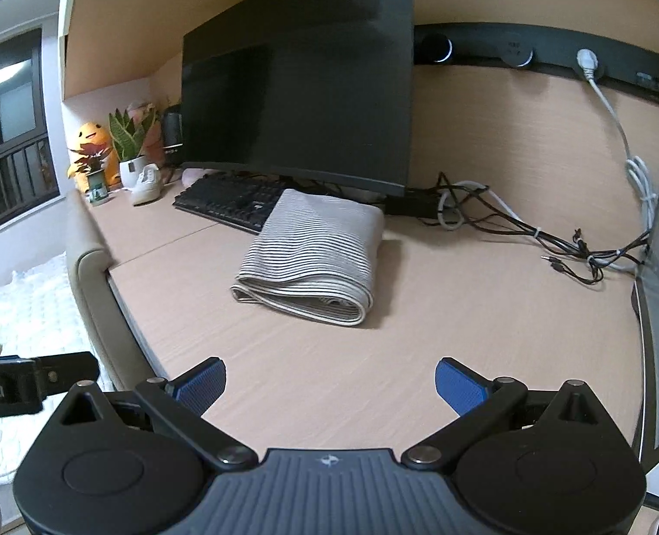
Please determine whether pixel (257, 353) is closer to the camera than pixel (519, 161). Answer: yes
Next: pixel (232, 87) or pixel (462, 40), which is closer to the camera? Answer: pixel (462, 40)
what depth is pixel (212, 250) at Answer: around 51.0 cm
